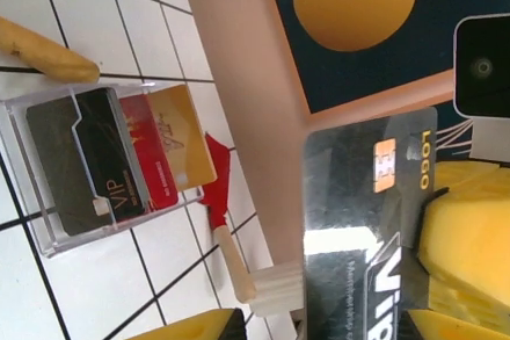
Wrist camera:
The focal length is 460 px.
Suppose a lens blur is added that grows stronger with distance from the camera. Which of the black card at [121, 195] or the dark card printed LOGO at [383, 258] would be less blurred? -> the dark card printed LOGO
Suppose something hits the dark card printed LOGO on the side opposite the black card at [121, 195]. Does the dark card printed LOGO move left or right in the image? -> left
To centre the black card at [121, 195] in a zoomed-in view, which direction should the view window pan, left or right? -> left
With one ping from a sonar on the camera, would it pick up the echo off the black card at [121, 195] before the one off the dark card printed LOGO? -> no
